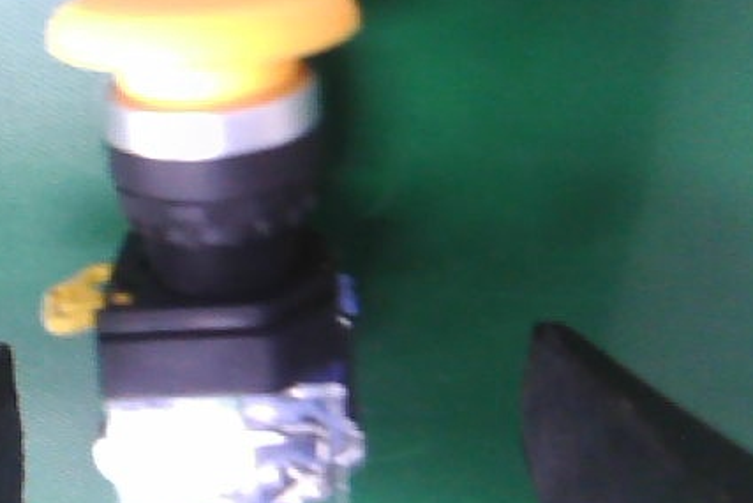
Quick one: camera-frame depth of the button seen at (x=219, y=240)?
119 millimeters

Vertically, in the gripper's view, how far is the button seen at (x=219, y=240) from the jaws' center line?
19 millimeters up

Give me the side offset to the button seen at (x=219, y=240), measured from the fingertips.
9 millimeters to the left

